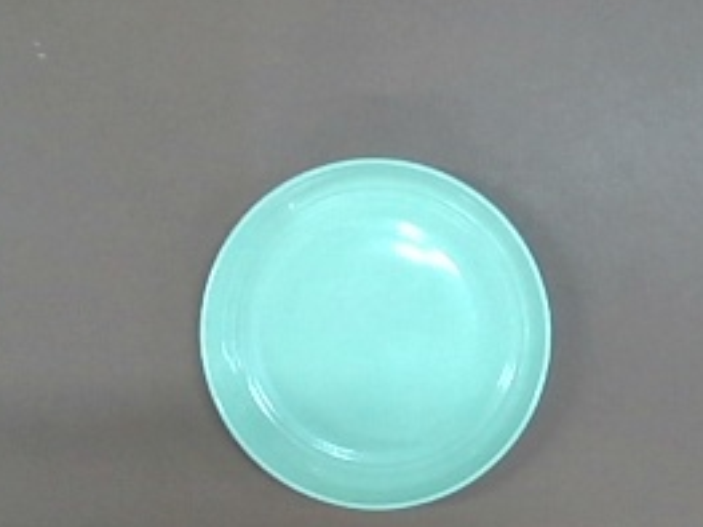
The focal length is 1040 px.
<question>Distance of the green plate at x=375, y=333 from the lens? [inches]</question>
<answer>23.8 in.</answer>
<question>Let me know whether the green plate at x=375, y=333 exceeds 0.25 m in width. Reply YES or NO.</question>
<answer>NO.</answer>
